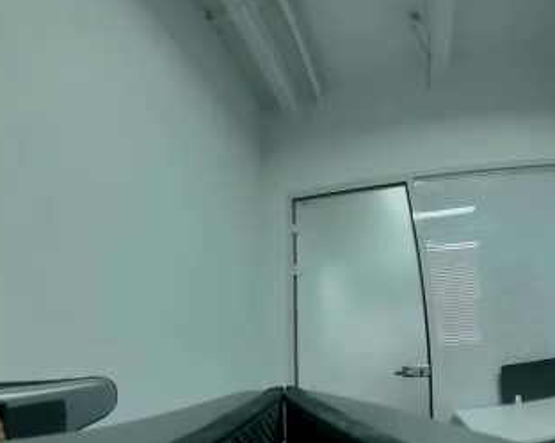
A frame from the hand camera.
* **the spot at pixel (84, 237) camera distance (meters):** 0.83
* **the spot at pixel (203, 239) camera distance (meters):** 1.50
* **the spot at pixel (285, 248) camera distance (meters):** 2.09
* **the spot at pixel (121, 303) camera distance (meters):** 0.93
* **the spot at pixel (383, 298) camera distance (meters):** 1.69
